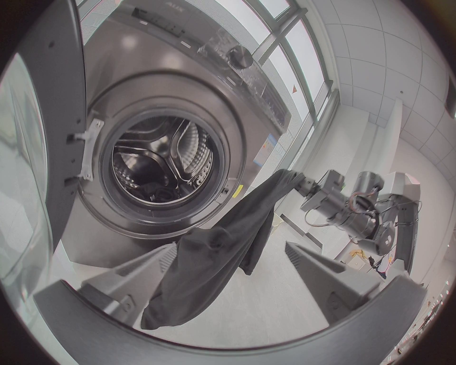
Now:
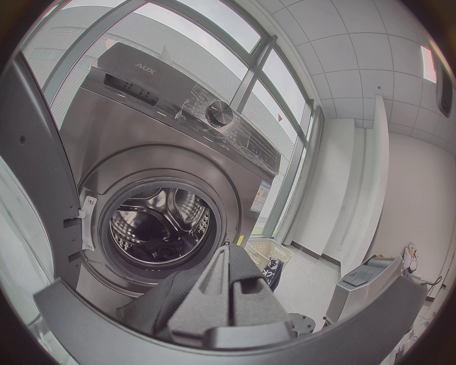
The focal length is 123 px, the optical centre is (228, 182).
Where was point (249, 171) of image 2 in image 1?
[259, 121]
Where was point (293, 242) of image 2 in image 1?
[282, 215]
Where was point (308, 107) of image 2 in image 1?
[326, 87]
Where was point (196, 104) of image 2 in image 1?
[219, 43]
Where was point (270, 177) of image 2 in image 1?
[278, 133]
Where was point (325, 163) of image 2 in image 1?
[330, 146]
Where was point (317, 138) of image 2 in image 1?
[328, 120]
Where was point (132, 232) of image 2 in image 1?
[131, 177]
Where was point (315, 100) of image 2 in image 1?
[334, 82]
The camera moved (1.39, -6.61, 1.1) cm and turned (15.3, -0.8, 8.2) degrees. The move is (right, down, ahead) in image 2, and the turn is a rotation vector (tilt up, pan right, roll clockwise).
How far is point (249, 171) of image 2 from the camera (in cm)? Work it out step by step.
Same point in image 1: (259, 121)
Lens distortion: too large to triangulate
Depth ≈ 36.0 cm
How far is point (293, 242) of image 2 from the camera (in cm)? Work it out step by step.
Same point in image 1: (282, 215)
Lens distortion: too large to triangulate
Depth ≈ 206.6 cm
